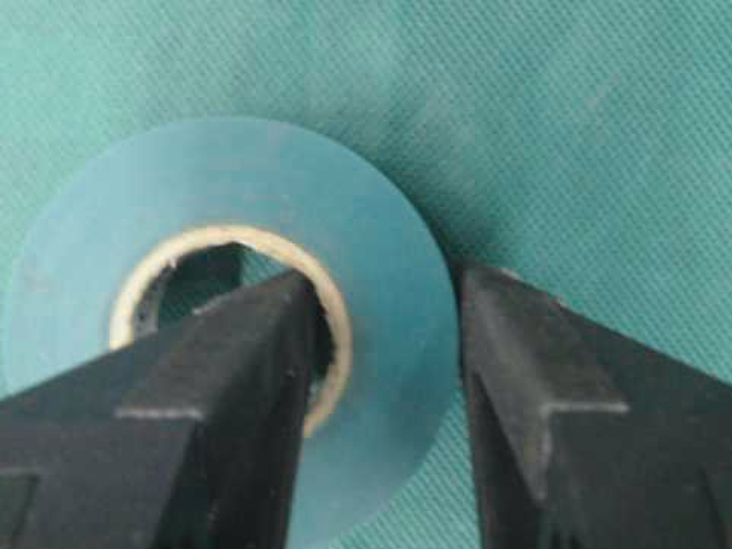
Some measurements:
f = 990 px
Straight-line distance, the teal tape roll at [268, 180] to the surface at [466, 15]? 4.3 cm
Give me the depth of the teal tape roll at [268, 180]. 13.8 cm
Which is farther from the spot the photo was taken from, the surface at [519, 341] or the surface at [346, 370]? the surface at [346, 370]
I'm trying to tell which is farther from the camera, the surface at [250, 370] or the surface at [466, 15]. the surface at [466, 15]
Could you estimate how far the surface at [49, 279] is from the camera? 13.8 cm
